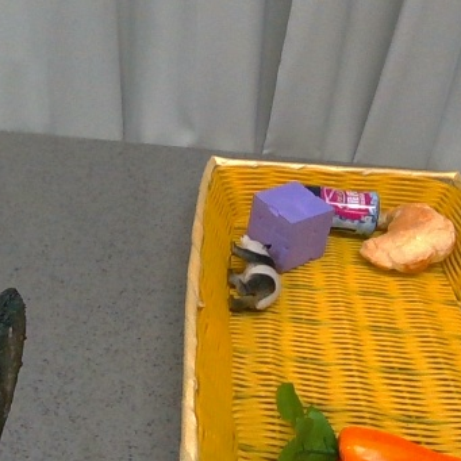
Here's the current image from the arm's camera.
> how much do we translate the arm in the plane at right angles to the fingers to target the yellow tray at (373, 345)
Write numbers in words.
fourteen centimetres right, twenty-six centimetres down
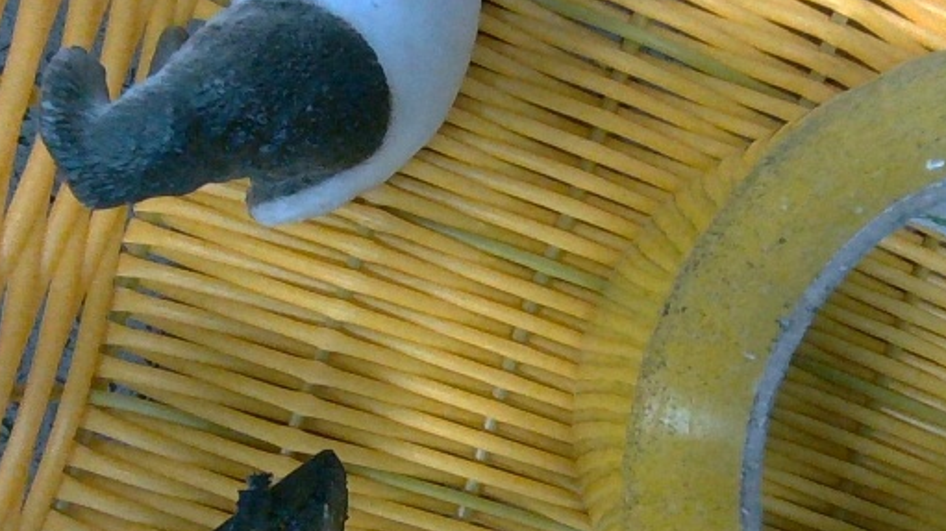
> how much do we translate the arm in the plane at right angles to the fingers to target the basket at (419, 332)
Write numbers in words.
four centimetres left, zero centimetres up
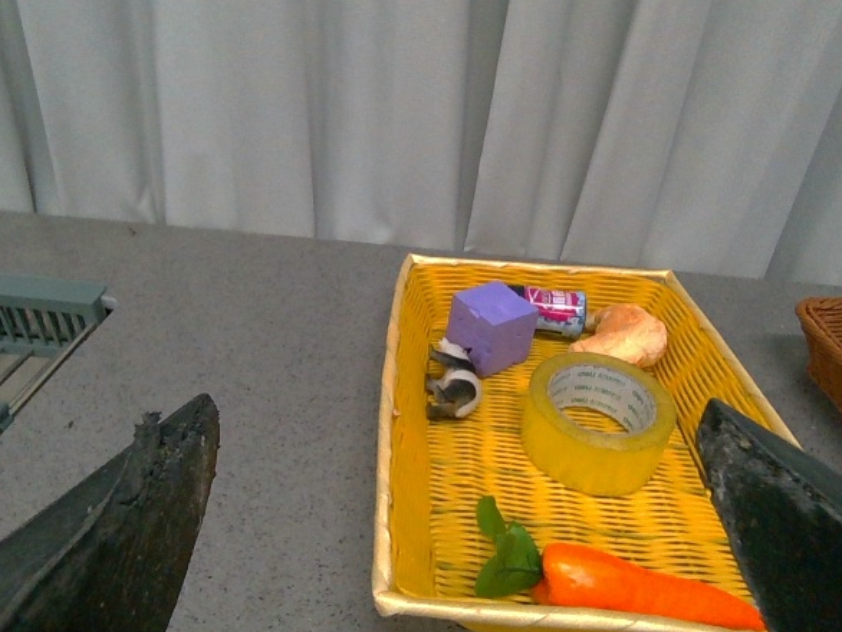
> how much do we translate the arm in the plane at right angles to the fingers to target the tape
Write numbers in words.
thirteen centimetres right, twenty-three centimetres down
